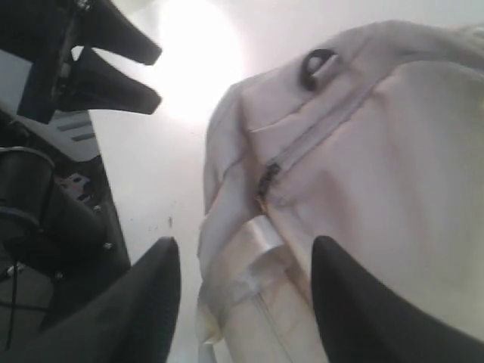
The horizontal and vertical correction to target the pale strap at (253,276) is 10 mm right and 118 mm down.
